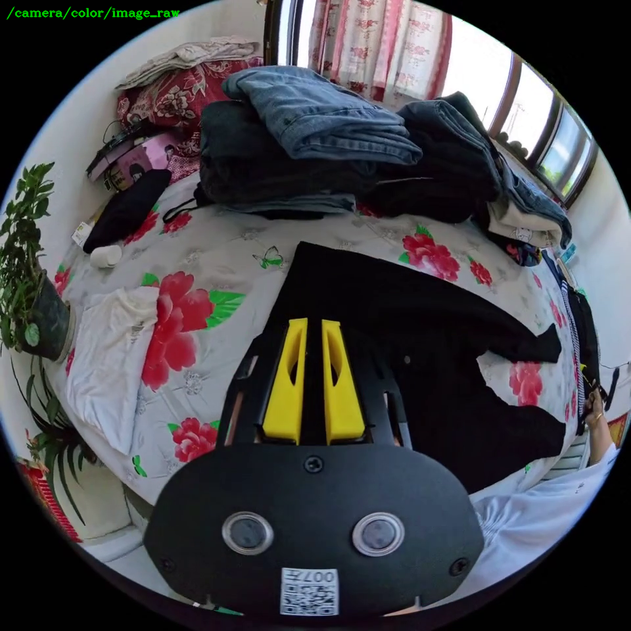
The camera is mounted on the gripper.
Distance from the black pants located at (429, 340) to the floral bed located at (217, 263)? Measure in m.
0.431
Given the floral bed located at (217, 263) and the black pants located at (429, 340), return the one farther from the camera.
floral bed
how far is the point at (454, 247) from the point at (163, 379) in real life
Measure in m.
0.751
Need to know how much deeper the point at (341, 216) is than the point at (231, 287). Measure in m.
0.106
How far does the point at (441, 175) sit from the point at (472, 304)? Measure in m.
0.358
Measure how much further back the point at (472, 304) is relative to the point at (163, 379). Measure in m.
0.089
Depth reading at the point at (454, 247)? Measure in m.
0.424
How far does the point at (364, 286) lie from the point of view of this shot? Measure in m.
0.326
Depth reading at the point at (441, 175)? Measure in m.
0.340
